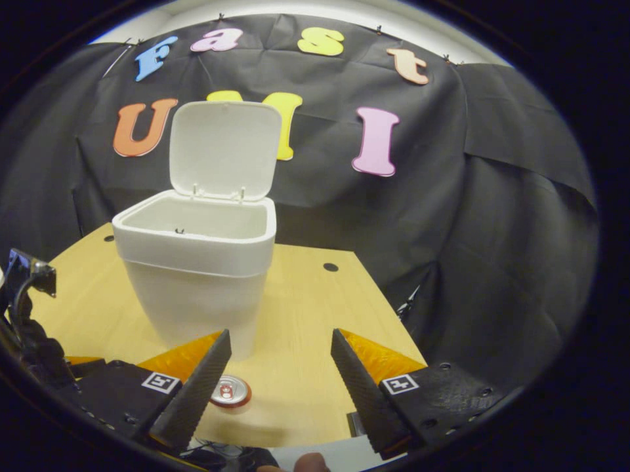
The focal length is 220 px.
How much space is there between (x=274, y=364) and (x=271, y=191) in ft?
2.013

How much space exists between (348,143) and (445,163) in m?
0.448

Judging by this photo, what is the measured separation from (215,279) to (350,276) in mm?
567

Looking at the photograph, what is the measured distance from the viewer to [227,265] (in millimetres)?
192

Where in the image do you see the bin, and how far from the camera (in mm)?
[200,275], 191 mm

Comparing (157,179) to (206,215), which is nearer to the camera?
(206,215)

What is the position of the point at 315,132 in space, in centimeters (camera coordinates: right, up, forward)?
(1.5, 41.7, 65.5)

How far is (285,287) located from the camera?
57.6 cm

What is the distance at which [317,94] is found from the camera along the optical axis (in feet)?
1.962

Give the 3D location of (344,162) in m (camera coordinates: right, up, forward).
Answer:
(0.112, 0.299, 0.705)

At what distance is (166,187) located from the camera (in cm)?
63.0

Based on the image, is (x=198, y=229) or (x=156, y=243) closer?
(x=156, y=243)

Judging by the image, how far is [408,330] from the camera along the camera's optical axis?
947 millimetres

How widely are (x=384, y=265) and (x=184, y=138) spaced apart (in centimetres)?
88.8

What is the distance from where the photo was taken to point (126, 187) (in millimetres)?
579

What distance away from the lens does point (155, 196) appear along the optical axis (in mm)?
261

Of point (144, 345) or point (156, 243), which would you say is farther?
point (144, 345)

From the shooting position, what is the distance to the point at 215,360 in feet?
0.307
